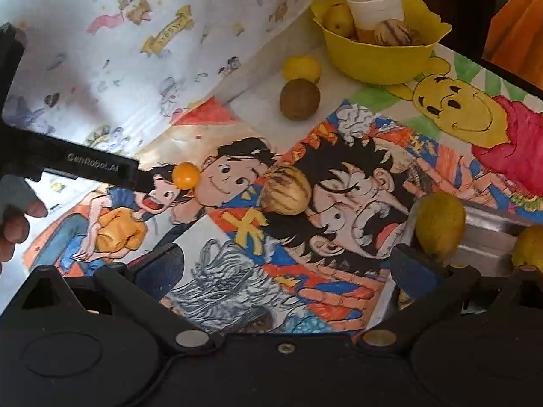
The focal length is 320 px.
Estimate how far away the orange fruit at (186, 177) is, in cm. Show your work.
Real size ≈ 3.4 cm
Edges: (186, 162), (186, 190)
Size in the image = 190 - 162 = 28 px
Depth = focal length * real size / size in the image = 320 * 3.4 / 28 = 38.9 cm
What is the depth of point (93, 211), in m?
0.370
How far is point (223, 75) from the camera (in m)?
0.427
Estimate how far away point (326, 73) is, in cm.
51.5
